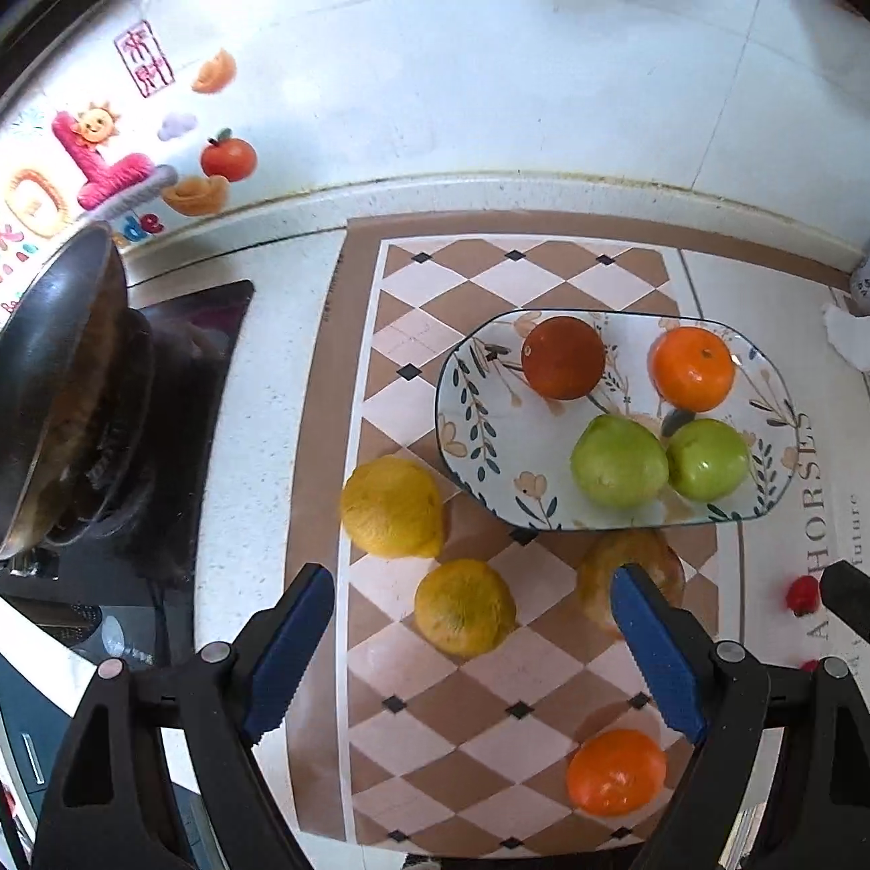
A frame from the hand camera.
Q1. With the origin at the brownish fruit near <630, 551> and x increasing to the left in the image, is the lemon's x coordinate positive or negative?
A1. positive

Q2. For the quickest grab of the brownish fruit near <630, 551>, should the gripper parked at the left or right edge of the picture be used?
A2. right

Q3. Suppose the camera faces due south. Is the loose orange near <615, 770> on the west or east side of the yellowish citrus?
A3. west

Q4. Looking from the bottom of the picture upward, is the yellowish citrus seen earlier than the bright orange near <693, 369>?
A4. yes

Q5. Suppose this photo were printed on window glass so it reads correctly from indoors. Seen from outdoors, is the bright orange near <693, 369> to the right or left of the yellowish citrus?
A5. left

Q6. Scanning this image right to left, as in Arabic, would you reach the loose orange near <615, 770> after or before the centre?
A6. before

